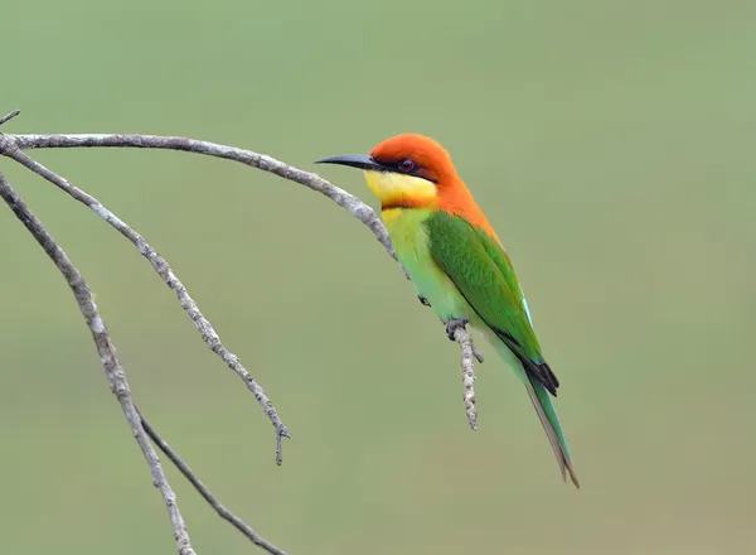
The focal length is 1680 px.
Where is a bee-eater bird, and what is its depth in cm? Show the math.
Location: (459, 260)
Endpoints: (383, 141), (577, 484)
Size in pixels = sqrt((577 - 383)^2 + (484 - 141)^2) = 394 px
Real size: about 18.0 cm
Depth = focal length * real size / size in pixels = 1680 * 18.0 / 394 = 76.8 cm
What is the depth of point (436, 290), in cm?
78.5
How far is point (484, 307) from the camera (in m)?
0.769
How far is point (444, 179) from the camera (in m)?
0.765
